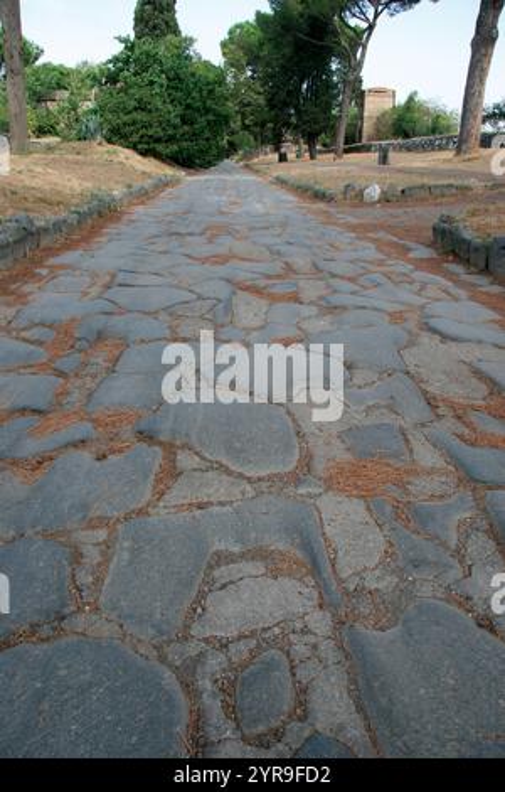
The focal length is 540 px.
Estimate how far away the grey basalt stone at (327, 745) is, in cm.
109.0
